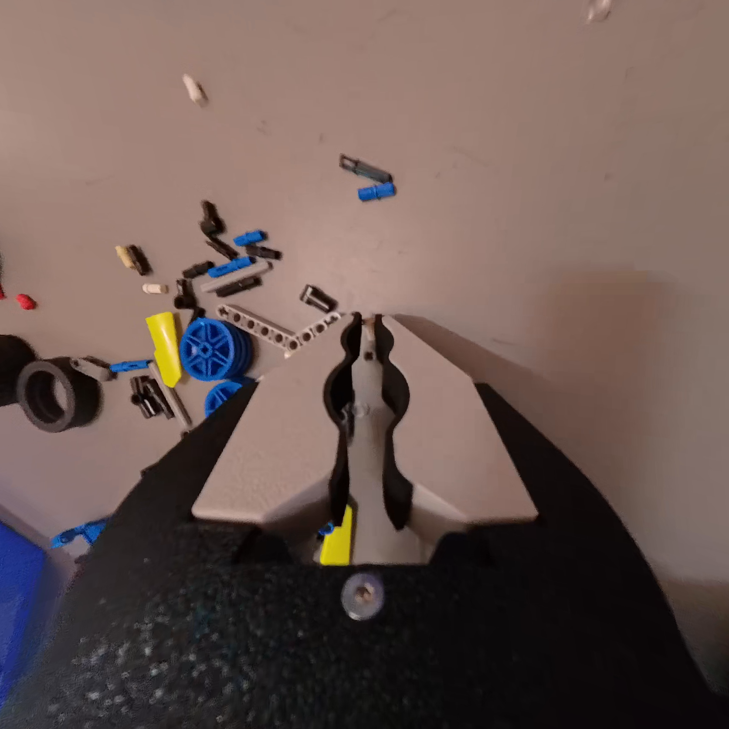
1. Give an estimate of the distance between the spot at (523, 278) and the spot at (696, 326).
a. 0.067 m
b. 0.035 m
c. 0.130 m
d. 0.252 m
a. 0.067 m
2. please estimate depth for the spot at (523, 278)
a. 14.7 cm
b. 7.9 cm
a. 14.7 cm
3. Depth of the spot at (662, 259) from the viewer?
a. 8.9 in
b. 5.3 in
b. 5.3 in
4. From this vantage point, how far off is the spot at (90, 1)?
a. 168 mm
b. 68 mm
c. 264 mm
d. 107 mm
a. 168 mm
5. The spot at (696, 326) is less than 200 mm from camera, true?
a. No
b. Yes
b. Yes
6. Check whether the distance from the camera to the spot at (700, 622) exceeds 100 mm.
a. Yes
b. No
a. Yes
